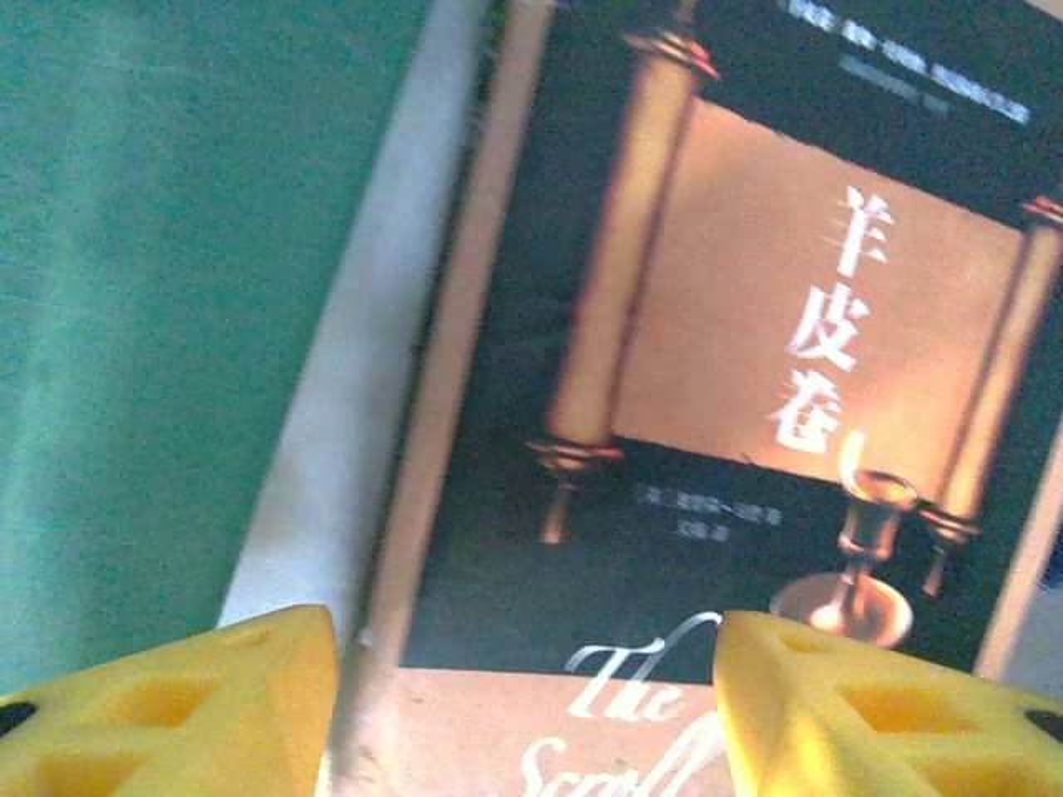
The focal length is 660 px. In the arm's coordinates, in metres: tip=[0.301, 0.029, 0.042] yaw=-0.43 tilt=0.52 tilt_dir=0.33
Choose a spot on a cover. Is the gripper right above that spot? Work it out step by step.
Cover: at (746, 332)
Spot straight below the gripper: (490, 601)
Offset right in the image ≈ 0.047 m
Offset up in the image ≈ 0.045 m
Image right, in the arm's axes = (cos(yaw), sin(yaw)) = (cos(-0.43), sin(-0.43)) = (0.909, -0.417)
Image up, in the arm's axes = (-sin(yaw), cos(yaw)) = (0.417, 0.909)
Move = offset right · image right + offset up · image up = 0.047 · (0.909, -0.417) + 0.045 · (0.417, 0.909) = (0.061, 0.021) m
New position = tip + move = (0.301, 0.029) + (0.061, 0.021) = (0.362, 0.050) m
Distance to move = √(0.061² + 0.021²) = 0.065 m
Lined up (within 0.02 m)? 0.065 ≥ 0.02, so no
